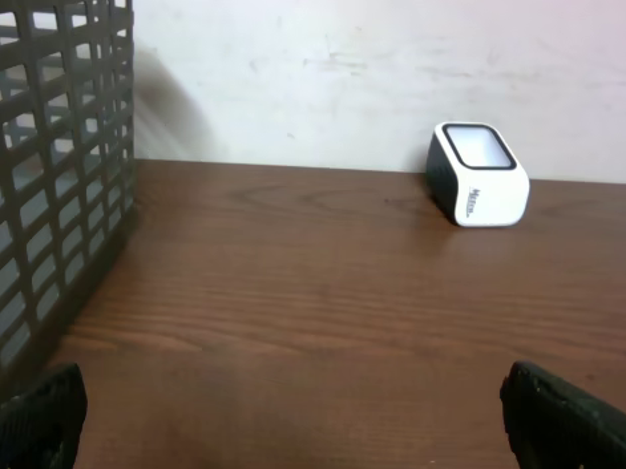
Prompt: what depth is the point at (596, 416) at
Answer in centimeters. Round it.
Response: 7 centimetres

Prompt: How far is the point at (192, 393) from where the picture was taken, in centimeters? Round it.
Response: 28 centimetres

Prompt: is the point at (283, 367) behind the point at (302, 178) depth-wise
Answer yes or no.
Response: no

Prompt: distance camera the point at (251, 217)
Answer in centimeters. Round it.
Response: 48 centimetres

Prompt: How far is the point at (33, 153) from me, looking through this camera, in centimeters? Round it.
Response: 23 centimetres

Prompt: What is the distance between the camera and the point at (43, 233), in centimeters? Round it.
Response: 25 centimetres

